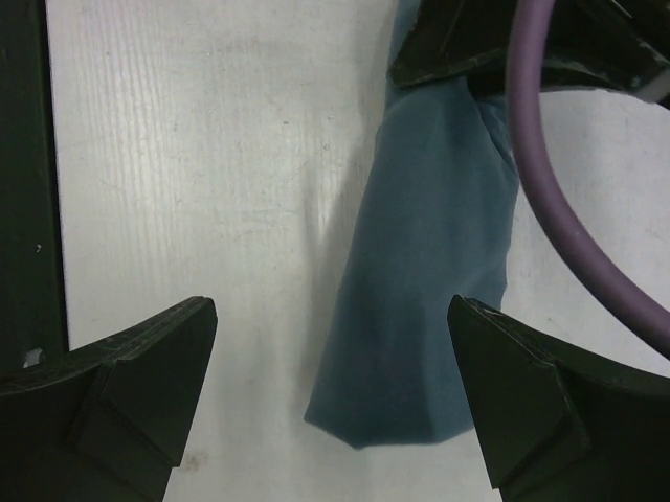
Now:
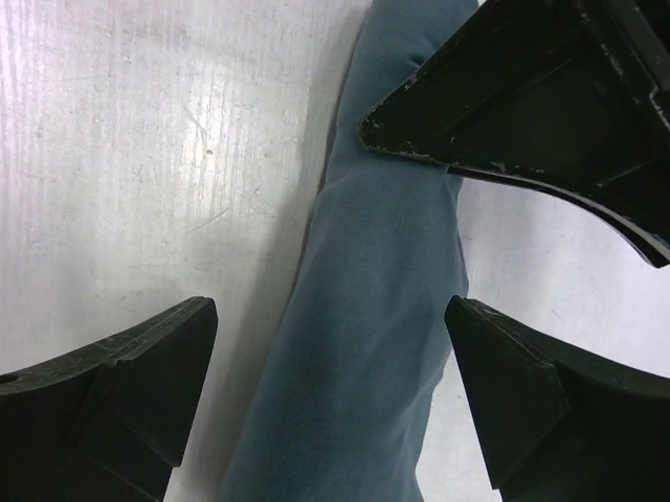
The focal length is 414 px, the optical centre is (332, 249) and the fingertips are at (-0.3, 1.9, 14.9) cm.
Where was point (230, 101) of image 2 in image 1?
[296, 83]
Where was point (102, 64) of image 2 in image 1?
[207, 75]
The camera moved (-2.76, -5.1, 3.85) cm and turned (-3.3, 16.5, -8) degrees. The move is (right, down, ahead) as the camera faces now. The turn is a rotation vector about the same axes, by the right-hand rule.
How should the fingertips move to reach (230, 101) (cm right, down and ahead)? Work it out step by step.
Same point in image 1: (296, 83)
Lens distortion: small
Corrected for the turn = (296, 83) rotated by (3.3, -16.5, 8) degrees = (195, 31)
Disparity in y = 31 - 101 = -70 px
Pixels from centre = 31 - 249 = -218 px
Depth = (focal length * move down - pixels from centre * move ahead) / disparity = (414 * (-5.1) - (-218) * 3.85) / (-70) = (-2111.4 - (-839.3)) / (-70) = -1272.1 / (-70) = 18.2 cm
Right of the camera = (x - centre x) * depth / focal length = (230 - 332) * 18.2 / 414 = -4.5 cm
Down from the camera = (y - centre y) * depth / focal length = (101 - 249) * 18.2 / 414 = -6.5 cm
From the fingertips = (right, down, depth) - fingertips = (-4.5, -6.5, 18.2) - (-0.3, 1.9, 14.9) = (-4.2, -8.4, 3.3) cm
Between the fingers? no
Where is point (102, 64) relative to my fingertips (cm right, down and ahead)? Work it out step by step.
Same point in image 1: (207, 75)
Lens distortion: small
Corrected for the turn = (207, 75) rotated by (3.3, -16.5, 8) degrees = (88, -8)
Disparity in y = -8 - 64 = -72 px
Pixels from centre = -8 - 249 = -257 px
Depth = (focal length * move down - pixels from centre * move ahead) / disparity = (414 * (-5.1) - (-257) * 3.85) / (-72) = (-2111.4 - (-989.45)) / (-72) = -1121.95 / (-72) = 15.6 cm
Right of the camera ~ -8.8 cm
Down from the camera ~ -7.1 cm
From the fingertips = (right, down, depth) - fingertips = (-8.8, -7.1, 15.6) - (-0.3, 1.9, 14.9) = (-8.5, -9.0, 0.7) cm
Between the fingers? no
